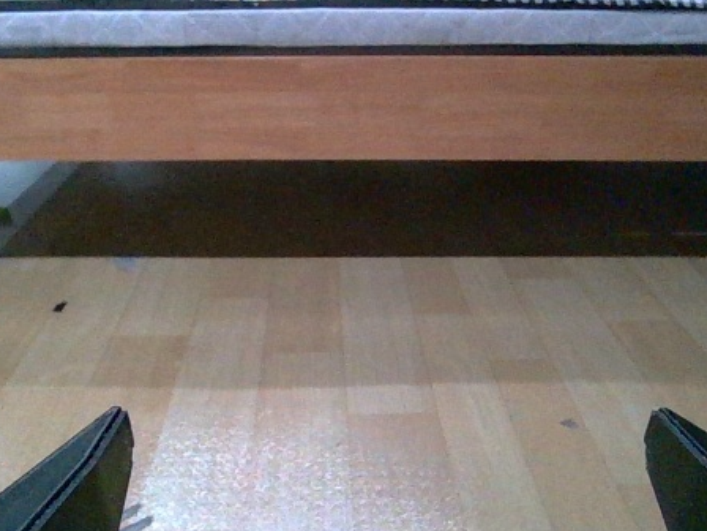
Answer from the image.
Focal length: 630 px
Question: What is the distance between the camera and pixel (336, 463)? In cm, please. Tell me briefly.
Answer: It's 80.7 centimeters away.

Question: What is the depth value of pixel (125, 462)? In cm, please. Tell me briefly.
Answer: It's 9.7 centimeters away.

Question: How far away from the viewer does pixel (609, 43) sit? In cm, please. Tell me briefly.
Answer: I'd estimate 96.4 centimeters.

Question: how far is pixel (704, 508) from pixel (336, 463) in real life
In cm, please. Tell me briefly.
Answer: That's roughly 75.7 centimeters.

